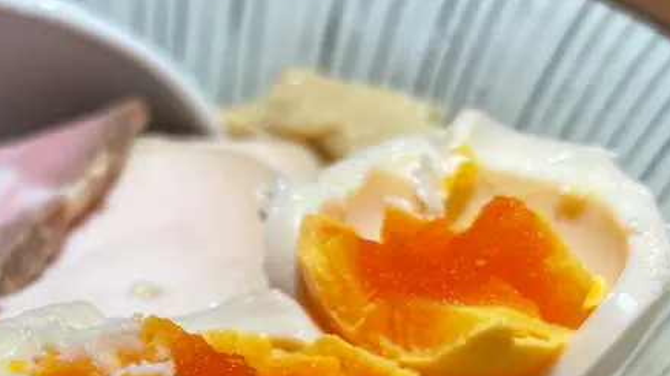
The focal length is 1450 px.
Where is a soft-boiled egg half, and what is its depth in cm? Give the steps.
Location: (477, 264)
Opposite edges: (268, 224), (658, 301)
Size in pixels = √((658 - 268)² + (301 - 224)²) = 398 px
Real size ≈ 4.5 cm
Depth = focal length × real size / size in pixels = 1450 × 4.5 / 398 = 16.4 cm
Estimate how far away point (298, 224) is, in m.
0.17
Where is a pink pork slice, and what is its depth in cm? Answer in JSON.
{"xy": [46, 184], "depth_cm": 20.7}
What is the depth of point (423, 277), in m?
0.16
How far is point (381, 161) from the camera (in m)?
0.18
